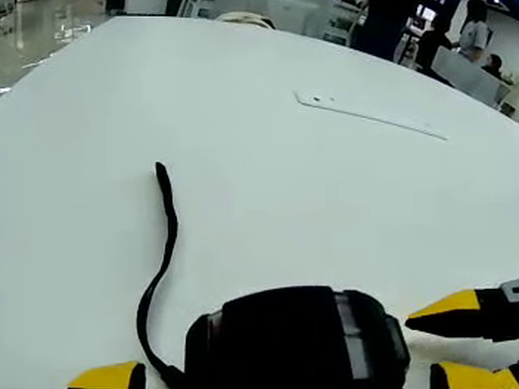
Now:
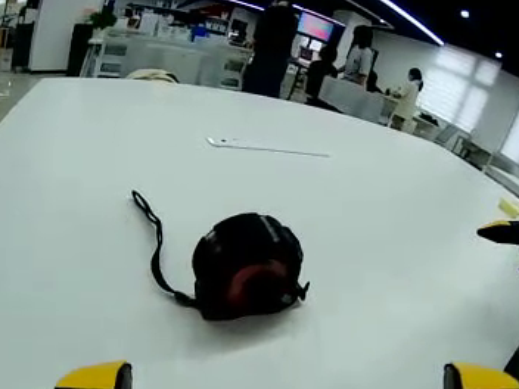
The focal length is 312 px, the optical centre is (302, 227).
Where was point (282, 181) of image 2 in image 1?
[386, 167]
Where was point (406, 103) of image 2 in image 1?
[518, 92]
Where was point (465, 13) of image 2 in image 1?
out of view
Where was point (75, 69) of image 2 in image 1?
[172, 13]
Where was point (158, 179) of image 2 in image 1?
[208, 143]
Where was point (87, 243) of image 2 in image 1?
[69, 243]
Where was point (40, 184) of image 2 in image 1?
[48, 142]
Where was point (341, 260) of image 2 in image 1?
hidden
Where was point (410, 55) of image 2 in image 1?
out of view
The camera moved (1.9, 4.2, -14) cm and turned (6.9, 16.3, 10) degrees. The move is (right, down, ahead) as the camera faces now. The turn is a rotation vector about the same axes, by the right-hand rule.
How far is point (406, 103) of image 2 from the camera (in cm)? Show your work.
Match in image 1: (518, 92)
Lens distortion: too large to triangulate
Estimated depth ≈ 447.3 cm
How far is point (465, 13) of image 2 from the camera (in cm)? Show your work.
Match in image 1: out of view, so can't triangulate
Estimated depth ≈ 398.7 cm
